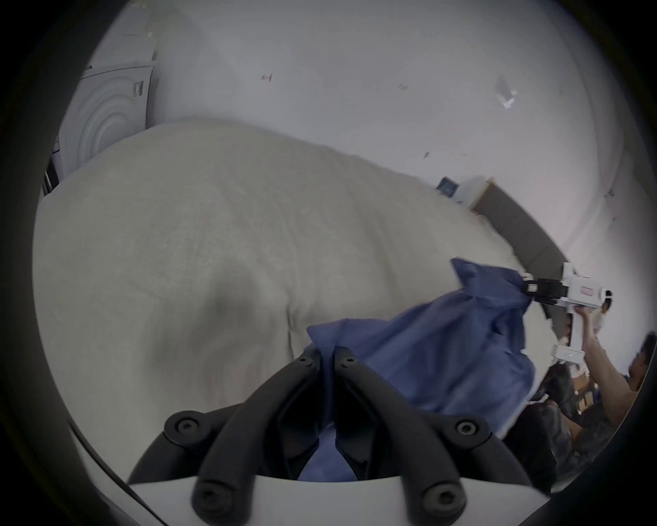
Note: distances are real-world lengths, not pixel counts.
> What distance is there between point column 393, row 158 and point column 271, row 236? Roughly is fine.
104cm
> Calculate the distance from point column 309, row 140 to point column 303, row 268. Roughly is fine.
90cm
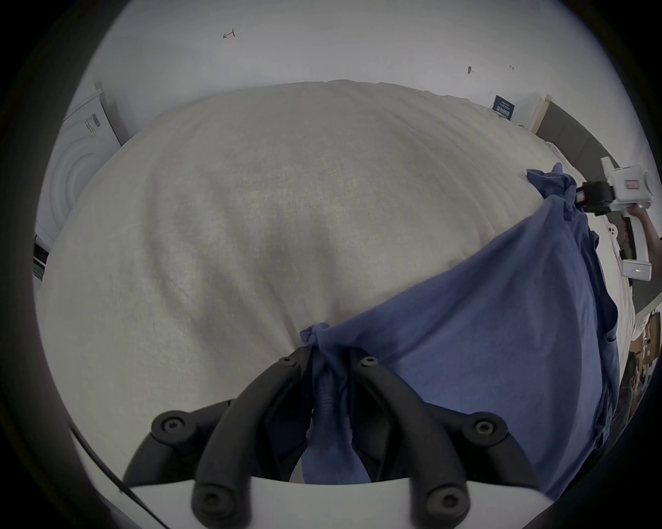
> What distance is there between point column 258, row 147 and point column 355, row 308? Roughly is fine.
20cm
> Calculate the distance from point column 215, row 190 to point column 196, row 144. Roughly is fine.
15cm
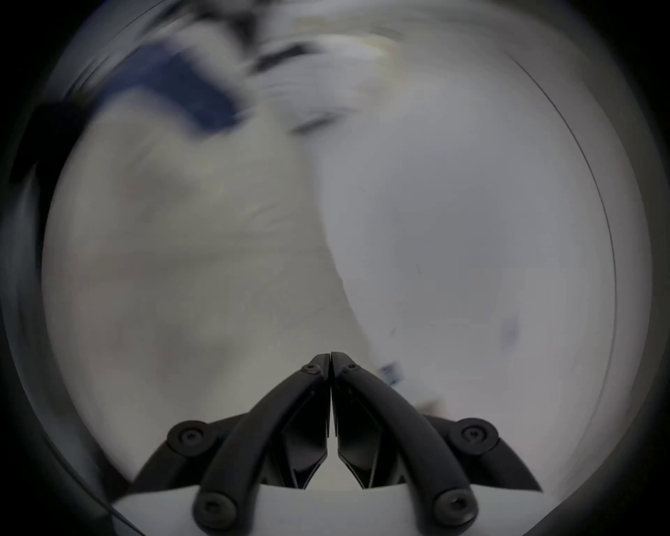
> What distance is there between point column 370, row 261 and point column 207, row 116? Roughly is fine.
109cm
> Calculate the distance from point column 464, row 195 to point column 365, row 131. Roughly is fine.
82cm
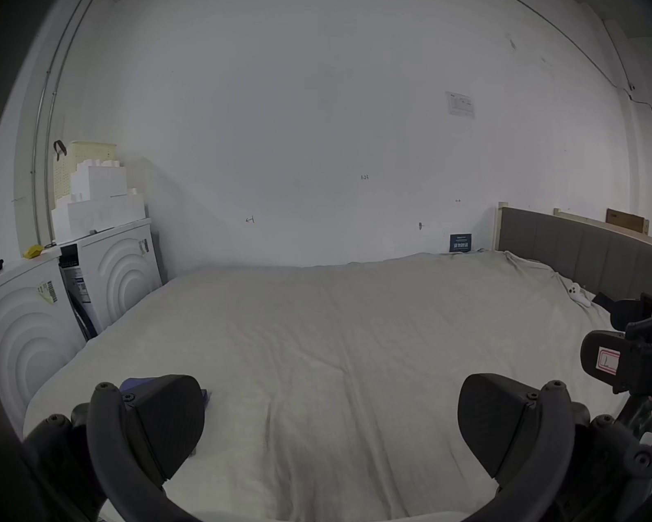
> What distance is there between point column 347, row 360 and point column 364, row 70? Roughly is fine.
144cm
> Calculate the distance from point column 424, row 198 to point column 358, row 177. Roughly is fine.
42cm
